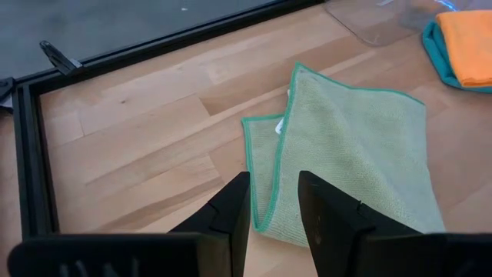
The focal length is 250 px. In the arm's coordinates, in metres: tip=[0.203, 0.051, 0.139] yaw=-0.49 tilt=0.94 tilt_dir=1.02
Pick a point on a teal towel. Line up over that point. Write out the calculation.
Teal towel: pixel (433, 44)
Where the gripper would land: (245, 250)
Gap right in the picture ≈ 0.293 m
Gap up in the picture ≈ 0.298 m
Picture right, in the arm's axes = (cos(yaw), sin(yaw)) = (cos(-0.49), sin(-0.49)) = (0.882, -0.471)
Picture up, in the arm's axes = (-sin(yaw), cos(yaw)) = (0.471, 0.882)
Move = gap right × picture right + gap up × picture up = 0.293 × (0.882, -0.471) + 0.298 × (0.471, 0.882) = (0.399, 0.125) m
Goal = tip + move = (0.203, 0.051) + (0.399, 0.125) = (0.602, 0.176) m
Distance to move = √(0.399² + 0.125²) = 0.418 m
Lined up before moving (within 0.02 m)? 0.418 ≥ 0.02, so no
